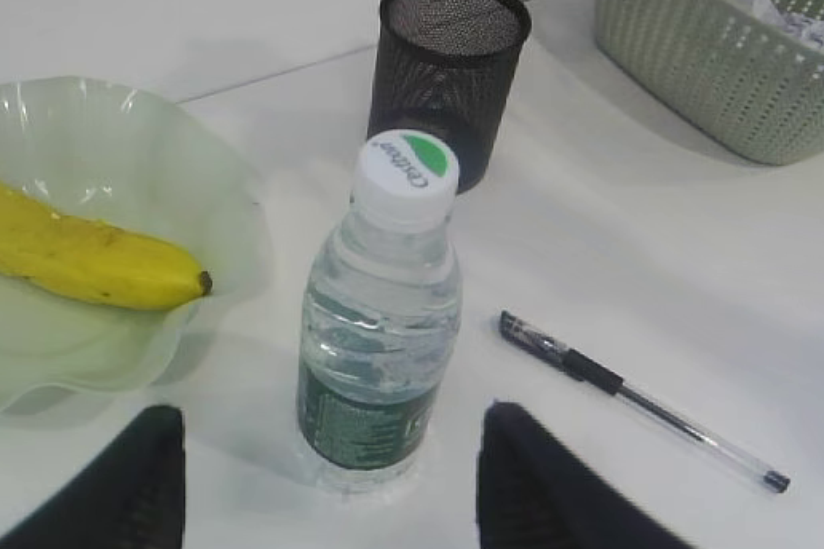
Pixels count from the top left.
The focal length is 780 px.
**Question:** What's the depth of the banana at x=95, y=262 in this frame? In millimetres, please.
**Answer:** about 381 mm

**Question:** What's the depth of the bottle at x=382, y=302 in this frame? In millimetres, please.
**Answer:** about 262 mm

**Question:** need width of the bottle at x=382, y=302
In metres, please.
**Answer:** about 0.056 m

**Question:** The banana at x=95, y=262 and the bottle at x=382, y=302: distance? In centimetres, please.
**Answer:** about 17.7 cm

